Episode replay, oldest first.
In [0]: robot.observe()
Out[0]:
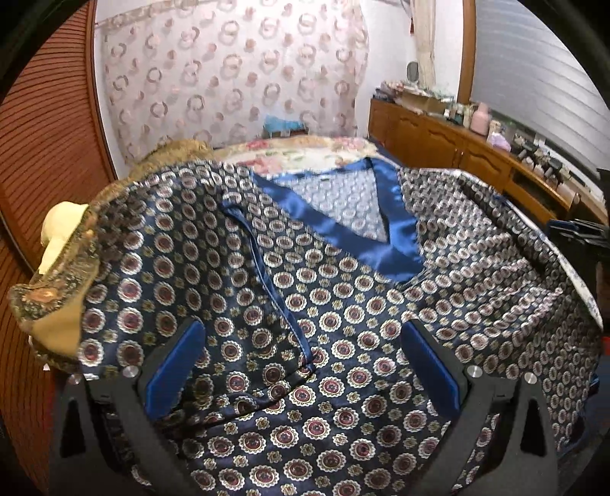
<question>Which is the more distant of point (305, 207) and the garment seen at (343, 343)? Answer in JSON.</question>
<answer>{"estimate": "point (305, 207)"}</answer>
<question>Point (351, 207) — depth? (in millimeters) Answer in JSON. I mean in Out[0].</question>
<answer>{"estimate_mm": 291}</answer>
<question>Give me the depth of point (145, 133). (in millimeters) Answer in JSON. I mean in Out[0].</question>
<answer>{"estimate_mm": 1426}</answer>
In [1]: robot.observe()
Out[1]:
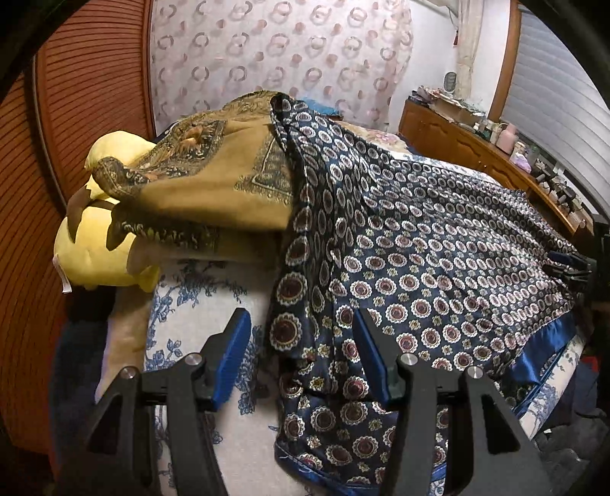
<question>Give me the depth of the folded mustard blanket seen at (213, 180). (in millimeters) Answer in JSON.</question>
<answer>{"estimate_mm": 145}</answer>
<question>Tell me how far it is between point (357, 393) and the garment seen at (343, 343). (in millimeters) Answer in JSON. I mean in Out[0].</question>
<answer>{"estimate_mm": 37}</answer>
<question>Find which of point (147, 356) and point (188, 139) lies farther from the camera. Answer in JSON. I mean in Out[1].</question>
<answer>{"estimate": "point (188, 139)"}</answer>
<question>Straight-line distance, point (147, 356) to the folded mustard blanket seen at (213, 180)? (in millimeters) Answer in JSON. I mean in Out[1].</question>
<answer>{"estimate_mm": 126}</answer>
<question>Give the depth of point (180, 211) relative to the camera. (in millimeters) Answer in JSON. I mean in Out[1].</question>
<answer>{"estimate_mm": 133}</answer>
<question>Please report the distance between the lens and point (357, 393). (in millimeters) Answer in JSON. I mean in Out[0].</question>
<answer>{"estimate_mm": 125}</answer>
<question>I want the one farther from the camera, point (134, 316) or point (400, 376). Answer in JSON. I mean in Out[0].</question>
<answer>{"estimate": "point (400, 376)"}</answer>
